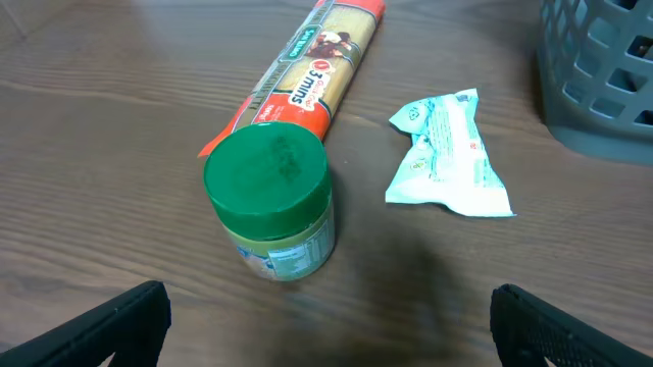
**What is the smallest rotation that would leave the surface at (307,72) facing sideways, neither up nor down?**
88 degrees

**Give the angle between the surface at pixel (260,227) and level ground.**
85 degrees

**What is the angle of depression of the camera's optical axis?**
51 degrees

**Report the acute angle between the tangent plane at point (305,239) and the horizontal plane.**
89 degrees

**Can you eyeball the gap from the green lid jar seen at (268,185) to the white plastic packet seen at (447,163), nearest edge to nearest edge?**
1.7 inches

